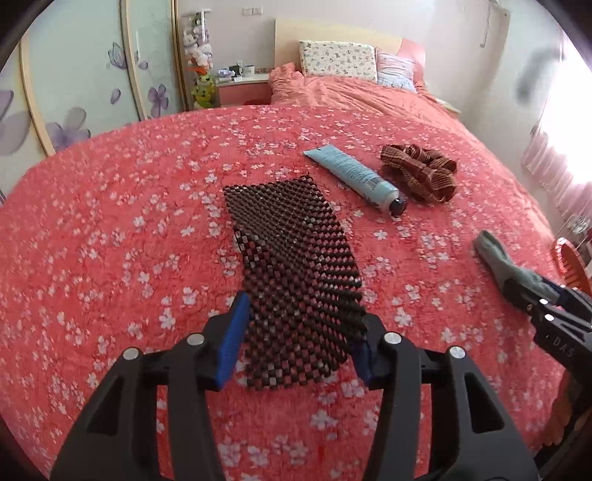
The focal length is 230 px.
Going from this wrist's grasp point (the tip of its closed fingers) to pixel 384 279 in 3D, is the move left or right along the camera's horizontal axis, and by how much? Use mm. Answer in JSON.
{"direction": "right", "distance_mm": 61}

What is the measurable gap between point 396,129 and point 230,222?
0.984ft

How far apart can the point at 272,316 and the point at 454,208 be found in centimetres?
21.1

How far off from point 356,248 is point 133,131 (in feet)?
1.315

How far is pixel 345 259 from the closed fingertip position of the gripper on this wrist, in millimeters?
43

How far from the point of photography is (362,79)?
4.808 feet

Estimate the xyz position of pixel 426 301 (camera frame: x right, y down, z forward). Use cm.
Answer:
(9.0, 4.1, 13.3)

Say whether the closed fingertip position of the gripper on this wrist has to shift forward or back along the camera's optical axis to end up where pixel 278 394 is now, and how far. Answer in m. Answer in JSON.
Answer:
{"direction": "back", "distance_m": 0.033}

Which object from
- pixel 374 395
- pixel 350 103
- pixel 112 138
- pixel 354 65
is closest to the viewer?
pixel 374 395

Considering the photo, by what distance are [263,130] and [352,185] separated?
14.9 cm

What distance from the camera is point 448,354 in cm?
6.1

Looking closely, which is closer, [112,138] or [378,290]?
[378,290]

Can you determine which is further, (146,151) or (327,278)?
(146,151)

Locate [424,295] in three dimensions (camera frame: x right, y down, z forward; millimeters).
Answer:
(89, 37, 136)

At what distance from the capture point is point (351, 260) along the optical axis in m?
0.146

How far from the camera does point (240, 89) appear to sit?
143.8 cm

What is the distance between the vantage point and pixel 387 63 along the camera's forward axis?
142.6 cm

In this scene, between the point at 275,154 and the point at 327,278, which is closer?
the point at 327,278

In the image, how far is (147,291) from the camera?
0.126 metres

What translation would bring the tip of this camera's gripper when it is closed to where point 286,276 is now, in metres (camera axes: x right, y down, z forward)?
(-0.005, -0.014, 0.006)

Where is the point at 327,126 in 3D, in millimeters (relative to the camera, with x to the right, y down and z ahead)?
(44, -158, 281)

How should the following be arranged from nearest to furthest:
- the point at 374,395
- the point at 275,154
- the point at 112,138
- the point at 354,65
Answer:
the point at 374,395 → the point at 275,154 → the point at 112,138 → the point at 354,65

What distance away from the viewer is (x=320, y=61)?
4.491 ft

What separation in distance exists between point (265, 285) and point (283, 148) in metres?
0.162

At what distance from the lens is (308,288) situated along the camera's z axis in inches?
5.22

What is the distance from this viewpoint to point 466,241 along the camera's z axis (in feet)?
0.555

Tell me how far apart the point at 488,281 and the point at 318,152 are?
20.8cm
